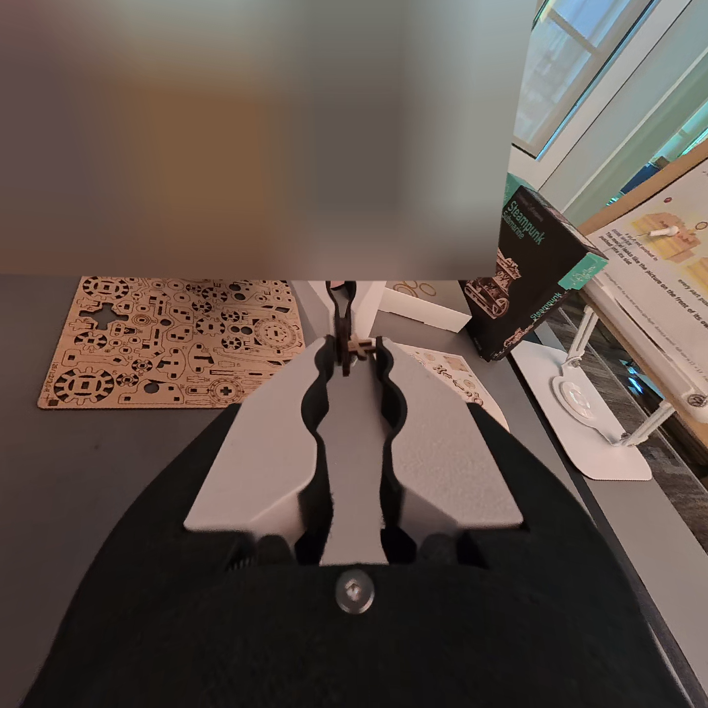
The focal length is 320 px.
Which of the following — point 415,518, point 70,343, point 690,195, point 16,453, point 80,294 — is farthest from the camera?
point 690,195

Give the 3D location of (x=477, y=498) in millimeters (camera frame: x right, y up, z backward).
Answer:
(26, -30, -66)

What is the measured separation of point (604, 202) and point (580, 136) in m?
0.602

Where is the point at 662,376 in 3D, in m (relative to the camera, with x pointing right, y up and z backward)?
(0.293, -0.022, -0.299)

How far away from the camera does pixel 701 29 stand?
7.130ft

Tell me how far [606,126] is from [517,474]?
3.763m

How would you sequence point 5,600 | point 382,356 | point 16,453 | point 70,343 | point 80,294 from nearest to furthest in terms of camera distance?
point 382,356, point 5,600, point 16,453, point 70,343, point 80,294

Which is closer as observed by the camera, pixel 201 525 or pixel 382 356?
pixel 201 525

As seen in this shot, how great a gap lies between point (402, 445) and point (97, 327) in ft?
0.882

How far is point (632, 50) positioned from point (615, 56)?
114mm

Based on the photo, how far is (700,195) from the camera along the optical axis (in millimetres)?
347

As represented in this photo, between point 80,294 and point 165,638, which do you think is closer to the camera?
point 165,638

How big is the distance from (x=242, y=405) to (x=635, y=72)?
12.772 ft

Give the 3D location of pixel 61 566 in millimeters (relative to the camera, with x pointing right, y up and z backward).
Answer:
(-145, -106, -160)

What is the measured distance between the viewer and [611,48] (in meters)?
2.474

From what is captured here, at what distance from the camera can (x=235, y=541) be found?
6.0 centimetres

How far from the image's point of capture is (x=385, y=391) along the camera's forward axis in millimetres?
105

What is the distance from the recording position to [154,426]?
0.721 feet

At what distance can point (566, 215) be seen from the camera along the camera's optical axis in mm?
3085

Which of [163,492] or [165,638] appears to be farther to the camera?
[163,492]

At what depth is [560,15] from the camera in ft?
7.519

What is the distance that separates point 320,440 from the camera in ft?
0.267
